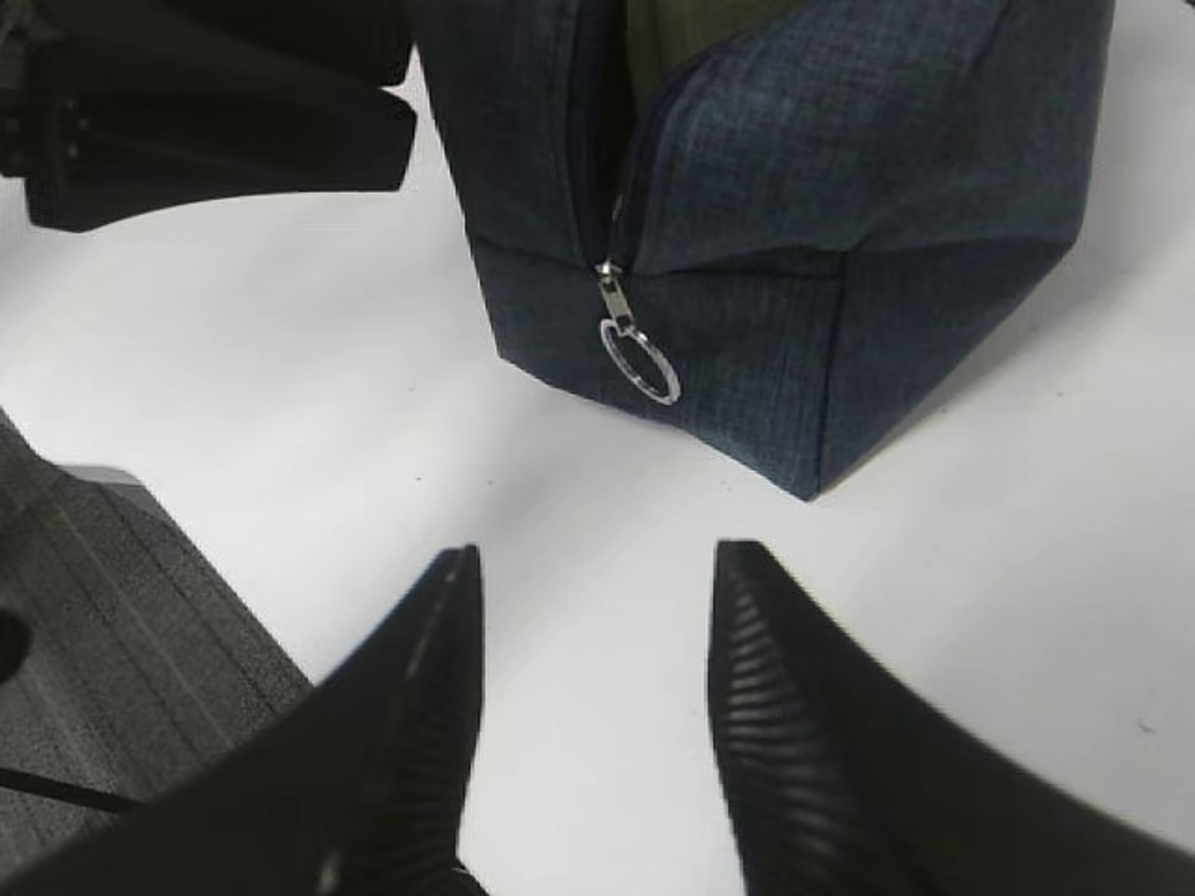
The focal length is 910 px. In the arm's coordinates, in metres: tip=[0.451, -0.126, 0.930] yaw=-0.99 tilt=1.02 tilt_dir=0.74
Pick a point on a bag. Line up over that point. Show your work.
Bag: at (757, 269)
Where the gripper would land: (739, 811)
Error right in the image ≈ 0.027 m
Error up in the image ≈ 0.102 m
Image right, in the arm's axes = (cos(yaw), sin(yaw)) = (cos(-0.99), sin(-0.99)) = (0.549, -0.836)
Image up, in the arm's axes = (-sin(yaw), cos(yaw)) = (0.836, 0.549)
Move = error right * image right + error up * image up = 0.027 * (0.549, -0.836) + 0.102 * (0.836, 0.549) = (0.100, 0.033) m
New position = tip + move = (0.451, -0.126) + (0.100, 0.033) = (0.551, -0.093) m
Distance to move = sqrt(0.100^2 + 0.033^2) = 0.105 m
Lined up before the move (within 0.02 m)? 0.105 >= 0.02, so no
